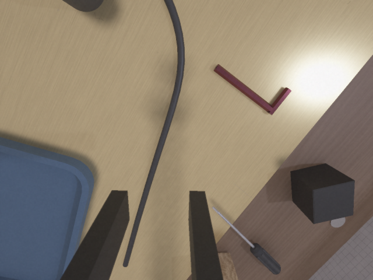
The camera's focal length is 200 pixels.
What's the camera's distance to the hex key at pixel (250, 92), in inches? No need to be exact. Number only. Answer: 8
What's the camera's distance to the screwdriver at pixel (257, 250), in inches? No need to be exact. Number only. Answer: 10
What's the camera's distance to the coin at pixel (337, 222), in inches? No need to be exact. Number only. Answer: 10
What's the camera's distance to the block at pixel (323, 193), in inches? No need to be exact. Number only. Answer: 8
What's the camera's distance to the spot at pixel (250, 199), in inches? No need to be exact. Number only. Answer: 10
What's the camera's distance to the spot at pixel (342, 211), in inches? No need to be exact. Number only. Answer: 8
